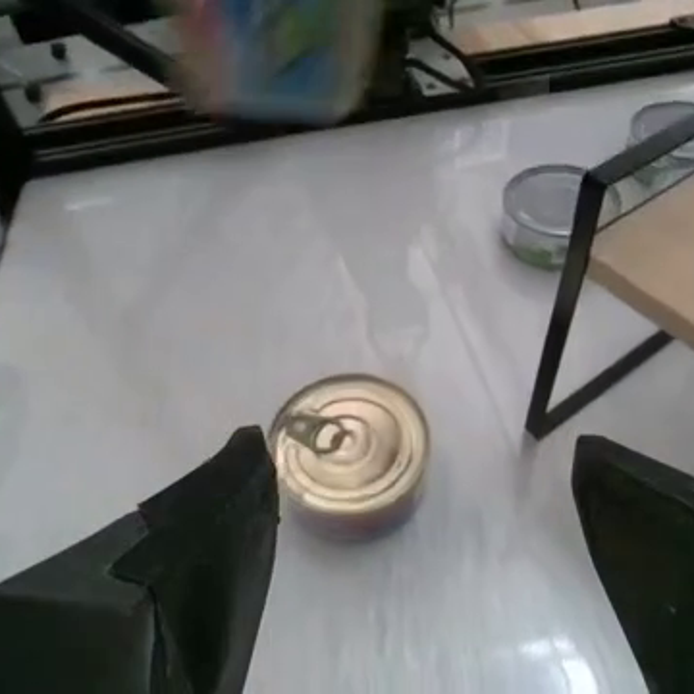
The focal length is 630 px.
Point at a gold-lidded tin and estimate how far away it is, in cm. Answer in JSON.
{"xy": [349, 448], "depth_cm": 33.0}
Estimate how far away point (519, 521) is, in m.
0.343
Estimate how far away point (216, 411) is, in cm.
40.9
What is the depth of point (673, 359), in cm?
40.8
